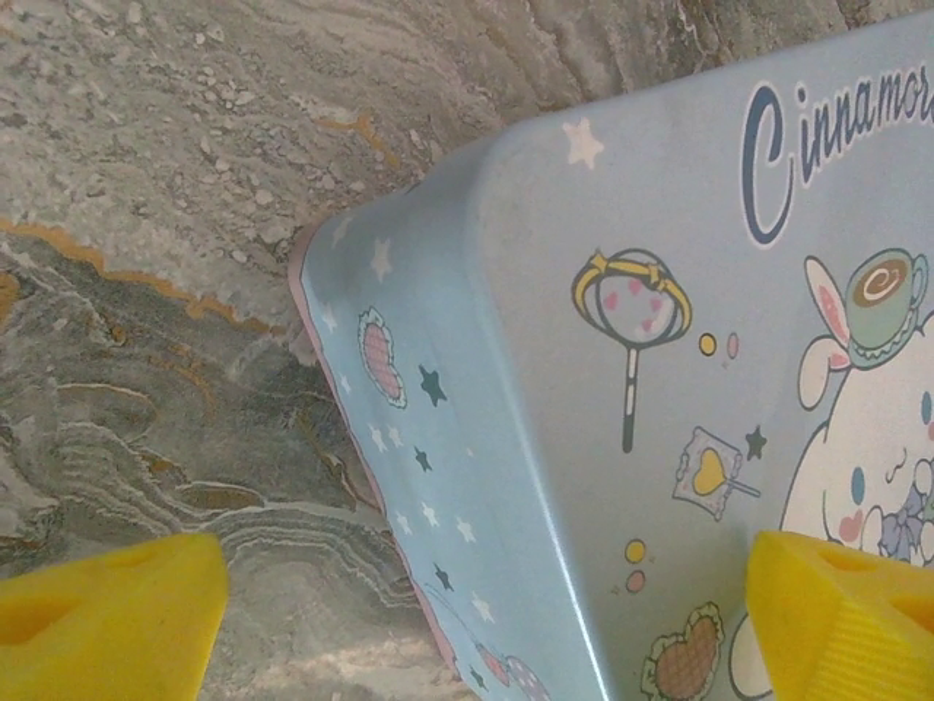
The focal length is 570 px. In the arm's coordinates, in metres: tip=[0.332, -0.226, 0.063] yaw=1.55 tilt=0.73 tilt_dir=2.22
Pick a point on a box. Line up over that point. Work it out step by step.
Box: pixel (628, 343)
Going straight down, the gripper lands at: (482, 566)
Offset right in the picture ≈ 0.004 m
Offset up in the picture ≈ 0.036 m
Picture right, in the arm's axes = (cos(yaw), sin(yaw)) = (cos(1.55), sin(1.55)) = (0.021, 1.000)
Picture up, in the arm's axes = (-sin(yaw), cos(yaw)) = (-1.000, 0.021)
Move = offset right · picture right + offset up · picture up = 0.004 · (0.021, 1.000) + 0.036 · (-1.000, 0.021) = (-0.036, 0.005) m
Goal = tip + move = (0.332, -0.226) + (-0.036, 0.005) = (0.296, -0.221) m
Length of the move = √((-0.036)² + 0.005²) = 0.036 m
Already lined up (within 0.02 m)? 0.036 ≥ 0.02, so no
